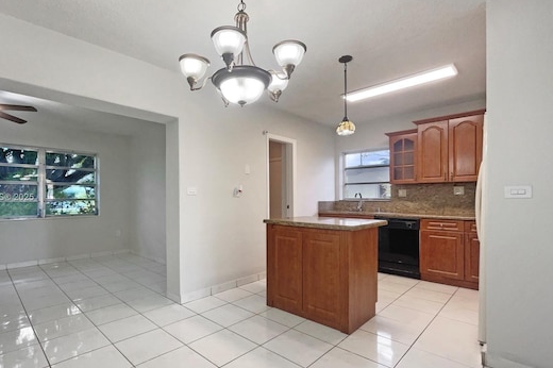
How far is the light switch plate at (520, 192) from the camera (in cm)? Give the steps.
Edge pixels: (504, 191), (532, 191)
Real span ~ 19.5 cm
Apparent span = 532 - 504 = 28 px
Focal length ~ 280 px
Depth = focal length * real span / apparent span = 280 * 19.5 / 28 = 195.0 cm
